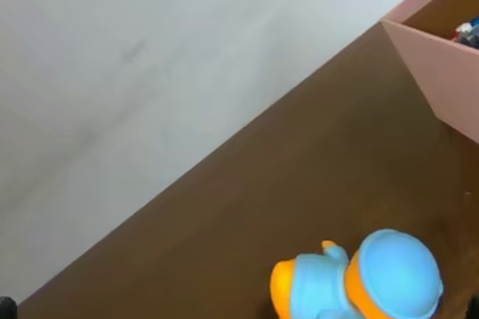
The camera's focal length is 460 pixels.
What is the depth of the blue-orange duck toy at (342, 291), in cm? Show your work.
True size ~ 10.1 cm
Edges: (275, 306), (438, 271)
Size in the image = sqrt((438 - 275)**2 + (306 - 271)**2) = 167 px
Distance from the camera = focal length * true size / size in the image = 460 * 10.1 / 167 = 27.8 cm
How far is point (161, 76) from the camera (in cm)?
59.4
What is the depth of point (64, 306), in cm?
59.0
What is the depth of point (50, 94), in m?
0.581
